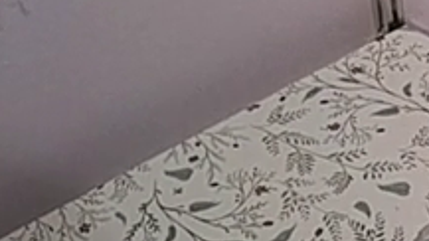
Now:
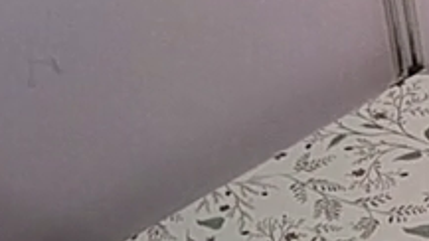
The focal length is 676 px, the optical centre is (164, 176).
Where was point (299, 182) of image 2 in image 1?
[272, 135]
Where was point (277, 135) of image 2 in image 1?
[251, 86]
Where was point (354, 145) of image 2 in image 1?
[330, 98]
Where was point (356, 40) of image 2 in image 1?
out of view
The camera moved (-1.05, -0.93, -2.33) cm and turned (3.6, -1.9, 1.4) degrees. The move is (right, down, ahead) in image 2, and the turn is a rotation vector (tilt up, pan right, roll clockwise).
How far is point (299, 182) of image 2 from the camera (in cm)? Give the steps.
Same point in image 1: (272, 135)
Lens distortion: small
Without the rotation = (272, 135) rotated by (-3.6, 1.9, -1.4) degrees = (294, 174)
Disparity in y = 174 - 182 = -8 px, too small to triangulate
Estimated depth ≈ 73.6 cm
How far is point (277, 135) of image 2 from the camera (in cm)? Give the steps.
Same point in image 1: (251, 86)
Lens distortion: small
Without the rotation = (251, 86) rotated by (-3.6, 1.9, -1.4) degrees = (272, 126)
Disparity in y = 126 - 135 = -9 px, too small to triangulate
Estimated depth ≈ 85.7 cm
